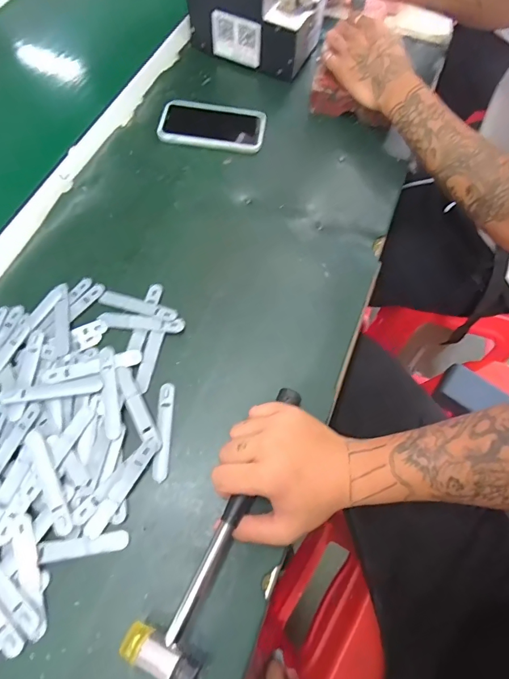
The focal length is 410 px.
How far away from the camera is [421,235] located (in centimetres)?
72.9

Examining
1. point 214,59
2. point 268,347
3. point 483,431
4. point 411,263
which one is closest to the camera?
point 483,431

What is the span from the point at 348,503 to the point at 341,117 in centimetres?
54.4

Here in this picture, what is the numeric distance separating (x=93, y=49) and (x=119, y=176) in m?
1.845

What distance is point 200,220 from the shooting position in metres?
0.534

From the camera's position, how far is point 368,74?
54.5 cm

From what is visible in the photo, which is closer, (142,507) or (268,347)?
(142,507)

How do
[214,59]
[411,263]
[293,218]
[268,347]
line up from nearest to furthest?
[268,347] → [293,218] → [214,59] → [411,263]

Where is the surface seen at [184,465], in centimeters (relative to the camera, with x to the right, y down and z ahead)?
(-6.8, 12.3, 40.9)

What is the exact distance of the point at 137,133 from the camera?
572mm

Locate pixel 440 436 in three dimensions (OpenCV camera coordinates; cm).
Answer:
(16.5, 8.6, 36.2)

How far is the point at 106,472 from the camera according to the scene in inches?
15.58

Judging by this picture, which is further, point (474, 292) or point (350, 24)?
point (474, 292)

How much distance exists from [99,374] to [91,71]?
2.147 meters

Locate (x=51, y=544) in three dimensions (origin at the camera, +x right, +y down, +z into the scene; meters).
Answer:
(-0.177, 0.179, 0.371)

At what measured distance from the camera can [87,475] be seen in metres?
0.392

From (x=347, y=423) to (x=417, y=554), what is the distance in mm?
157

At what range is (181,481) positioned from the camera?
15.93 inches

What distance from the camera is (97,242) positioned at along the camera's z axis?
511 millimetres

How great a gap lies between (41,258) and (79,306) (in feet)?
0.279

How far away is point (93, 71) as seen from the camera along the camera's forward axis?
1980 mm

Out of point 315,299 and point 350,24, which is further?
point 350,24

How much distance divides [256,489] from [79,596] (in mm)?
180
